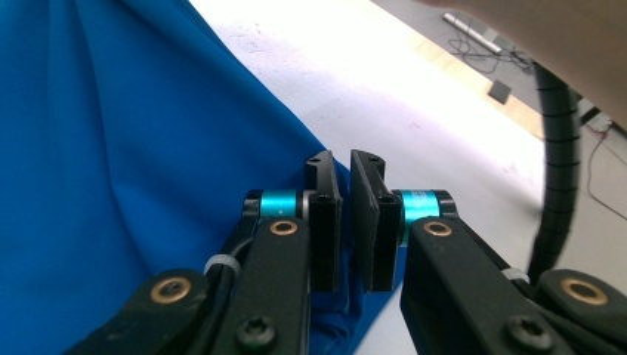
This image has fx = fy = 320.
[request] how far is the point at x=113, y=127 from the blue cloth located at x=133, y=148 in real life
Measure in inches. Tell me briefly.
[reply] Around 0.5 inches, point to point.
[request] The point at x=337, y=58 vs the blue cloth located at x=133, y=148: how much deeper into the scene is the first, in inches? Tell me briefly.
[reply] About 5.4 inches.
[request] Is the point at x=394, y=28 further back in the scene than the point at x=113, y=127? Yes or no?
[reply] yes
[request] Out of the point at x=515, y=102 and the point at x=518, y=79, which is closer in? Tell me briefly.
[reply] The closer one is the point at x=515, y=102.
